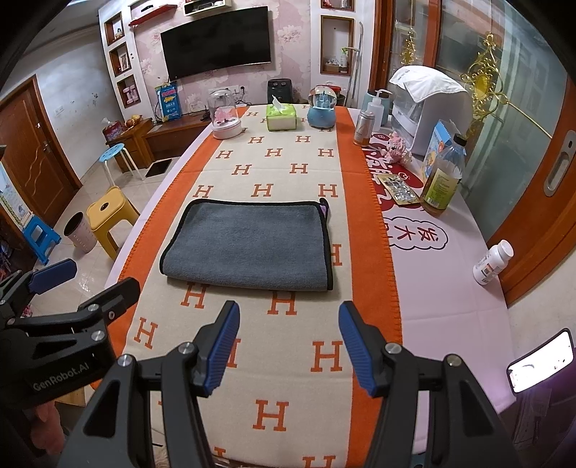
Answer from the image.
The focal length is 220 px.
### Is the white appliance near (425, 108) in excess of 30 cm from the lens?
yes

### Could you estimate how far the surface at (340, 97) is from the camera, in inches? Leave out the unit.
60.4

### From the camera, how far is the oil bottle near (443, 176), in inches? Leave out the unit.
14.2

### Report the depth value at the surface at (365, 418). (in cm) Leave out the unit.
22.3

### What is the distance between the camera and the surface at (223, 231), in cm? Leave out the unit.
40.6

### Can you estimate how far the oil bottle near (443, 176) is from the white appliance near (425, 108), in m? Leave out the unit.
0.272

